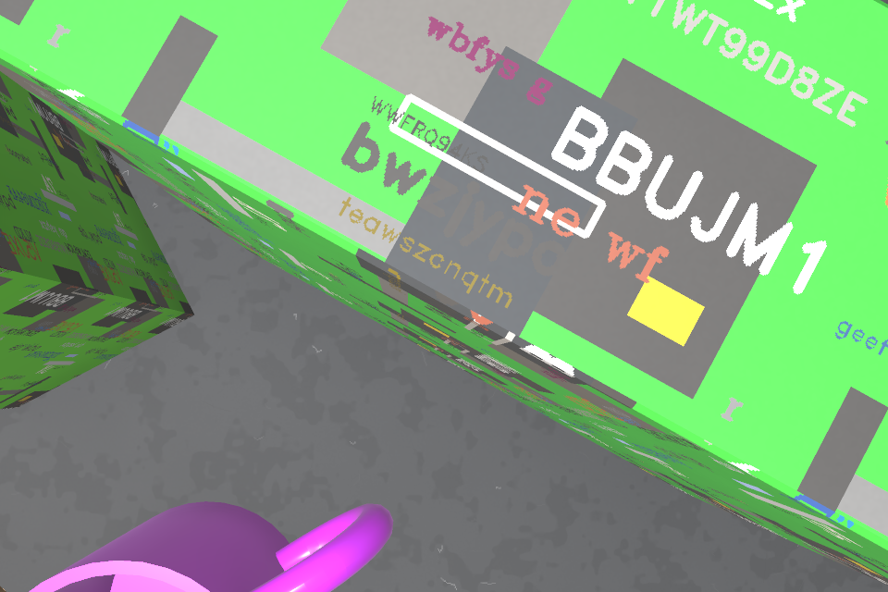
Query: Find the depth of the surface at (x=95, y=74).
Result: 11.4 cm
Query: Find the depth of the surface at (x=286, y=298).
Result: 34.8 cm
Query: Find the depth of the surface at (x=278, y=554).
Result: 31.5 cm
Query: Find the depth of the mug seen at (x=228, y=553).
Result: 27.8 cm
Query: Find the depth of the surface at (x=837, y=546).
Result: 16.1 cm
